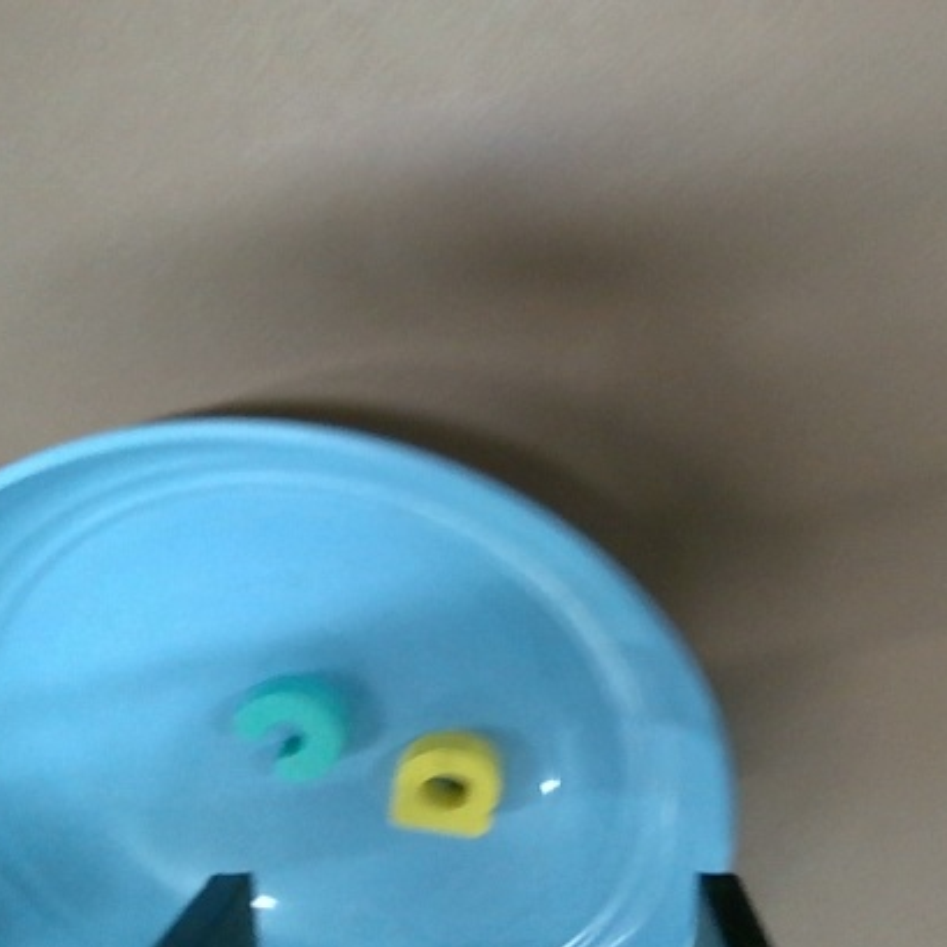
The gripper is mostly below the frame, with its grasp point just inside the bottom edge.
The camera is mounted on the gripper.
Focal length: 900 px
the blue plate near (63, 600) horizontal offset from tool tip:
left 9.0 centimeters
sensor-to-blue plate near (63, 600) distance:
19.1 centimeters
Cam view up-or-down from the gripper axis for the blue plate near (63, 600):
up
